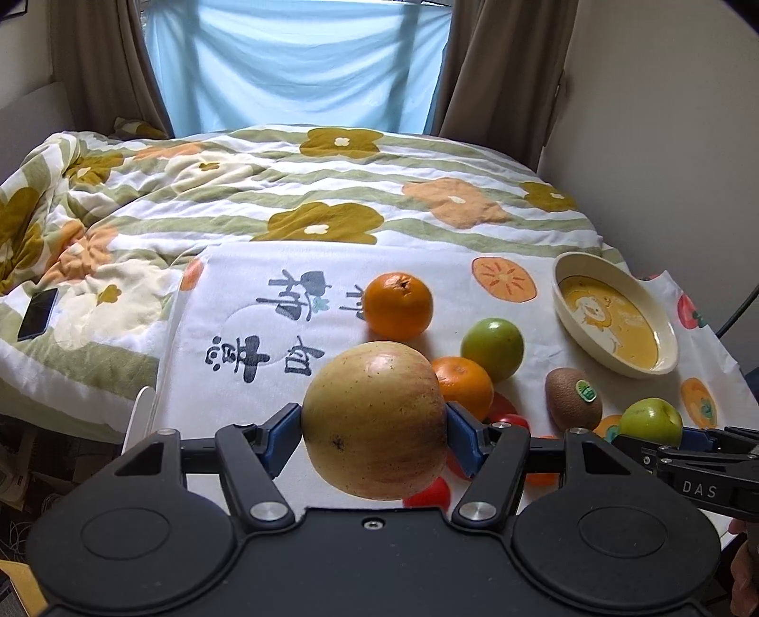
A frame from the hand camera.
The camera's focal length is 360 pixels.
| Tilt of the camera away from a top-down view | 46° |
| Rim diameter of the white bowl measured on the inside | 19.0 cm |
